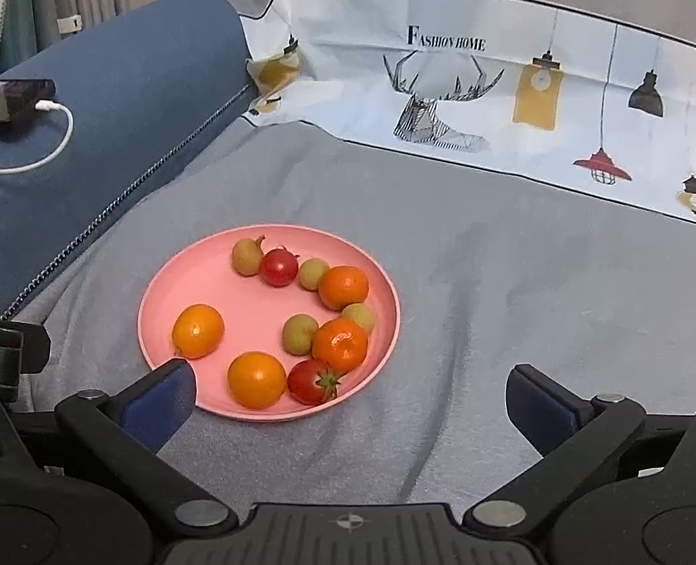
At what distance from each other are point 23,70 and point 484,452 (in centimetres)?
53.9

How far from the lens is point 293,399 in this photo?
33.8 centimetres

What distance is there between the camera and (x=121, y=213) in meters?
0.461

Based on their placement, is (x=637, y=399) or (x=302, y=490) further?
(x=637, y=399)

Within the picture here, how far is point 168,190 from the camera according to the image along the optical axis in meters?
0.487

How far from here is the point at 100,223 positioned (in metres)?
0.432

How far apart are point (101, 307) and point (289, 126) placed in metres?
0.338

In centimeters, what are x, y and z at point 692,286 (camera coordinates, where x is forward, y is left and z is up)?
(42.1, -34.4, -1.0)

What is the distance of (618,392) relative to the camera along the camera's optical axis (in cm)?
34.2

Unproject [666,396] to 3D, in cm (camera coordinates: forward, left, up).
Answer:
(33.4, -24.9, -9.4)

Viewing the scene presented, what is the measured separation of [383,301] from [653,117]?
515 mm

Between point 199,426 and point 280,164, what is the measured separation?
12.80 inches

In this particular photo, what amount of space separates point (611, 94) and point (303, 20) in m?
0.455

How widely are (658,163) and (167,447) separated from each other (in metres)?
0.645

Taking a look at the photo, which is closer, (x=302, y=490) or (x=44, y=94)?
(x=302, y=490)

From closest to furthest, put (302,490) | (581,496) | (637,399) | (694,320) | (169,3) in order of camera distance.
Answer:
1. (581,496)
2. (302,490)
3. (637,399)
4. (694,320)
5. (169,3)

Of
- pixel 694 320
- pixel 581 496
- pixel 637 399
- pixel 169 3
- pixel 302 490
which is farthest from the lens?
pixel 169 3

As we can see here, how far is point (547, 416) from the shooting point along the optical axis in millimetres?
112

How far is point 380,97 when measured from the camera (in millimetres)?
665

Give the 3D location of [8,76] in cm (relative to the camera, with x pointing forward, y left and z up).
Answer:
(39.7, 34.6, 20.2)

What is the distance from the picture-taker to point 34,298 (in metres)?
0.359

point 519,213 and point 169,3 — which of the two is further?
point 169,3

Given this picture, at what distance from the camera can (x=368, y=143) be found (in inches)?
23.59
